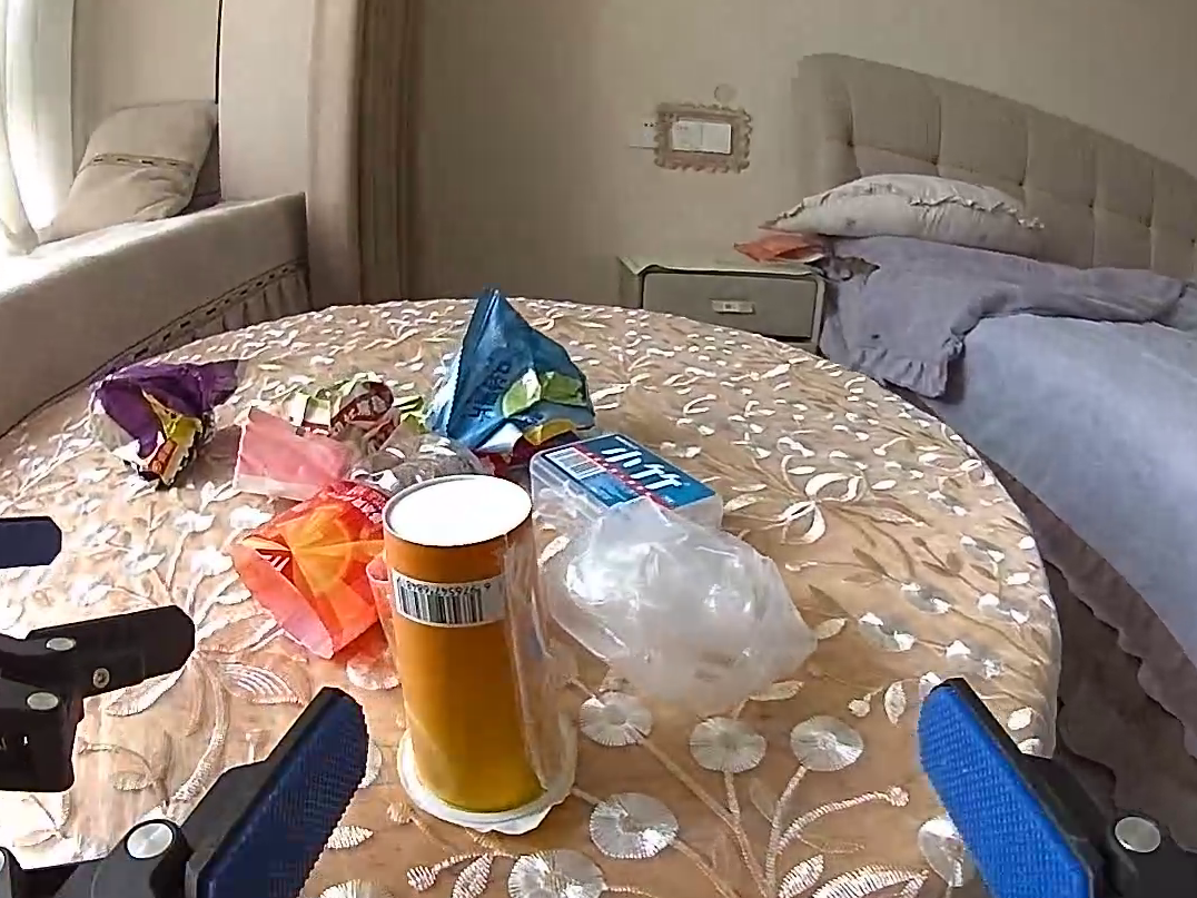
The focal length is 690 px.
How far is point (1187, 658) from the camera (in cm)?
60.1
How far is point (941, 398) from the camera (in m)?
1.160
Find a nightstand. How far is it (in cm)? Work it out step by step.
Position in the image: (775, 299)
Endpoints: (620, 262), (822, 309)
Span in pixels = sqrt((822 - 620)^2 + (309 - 262)^2) = 207 px
True span ≈ 51.9 cm
Distance = focal length * true span / span in pixels = 690 * 51.9 / 207 = 173.0 cm
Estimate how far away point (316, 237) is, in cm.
114.8
